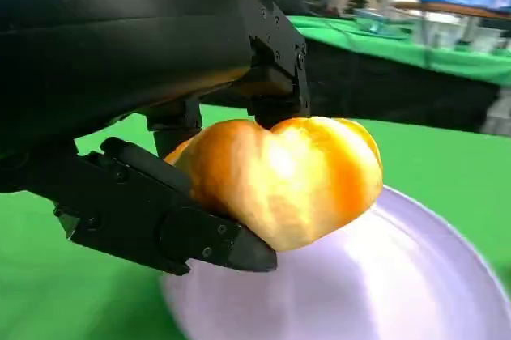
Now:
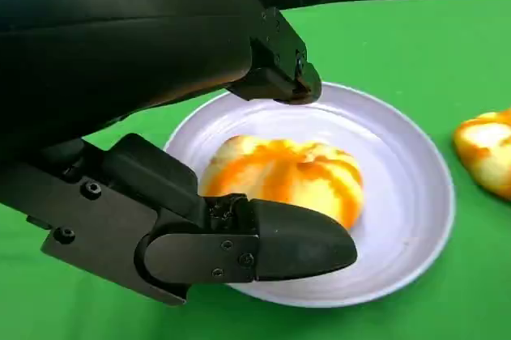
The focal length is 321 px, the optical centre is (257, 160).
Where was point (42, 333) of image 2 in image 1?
out of view
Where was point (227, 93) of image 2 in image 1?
hidden
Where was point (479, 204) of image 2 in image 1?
out of view
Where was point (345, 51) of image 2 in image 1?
[388, 162]
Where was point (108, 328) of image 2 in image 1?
out of view
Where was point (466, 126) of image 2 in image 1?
out of view
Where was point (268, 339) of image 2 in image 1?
out of view
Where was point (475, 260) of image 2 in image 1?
out of view
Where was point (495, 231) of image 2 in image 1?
out of view
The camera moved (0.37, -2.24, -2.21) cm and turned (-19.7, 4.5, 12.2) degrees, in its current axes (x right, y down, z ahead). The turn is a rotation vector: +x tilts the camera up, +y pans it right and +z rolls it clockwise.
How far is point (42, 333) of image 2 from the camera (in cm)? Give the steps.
In image 1: out of view, so can't triangulate
Depth by eye ≈ 17.2 cm
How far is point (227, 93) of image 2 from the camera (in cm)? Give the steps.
In image 1: hidden, so can't triangulate
Depth by eye ≈ 28.1 cm
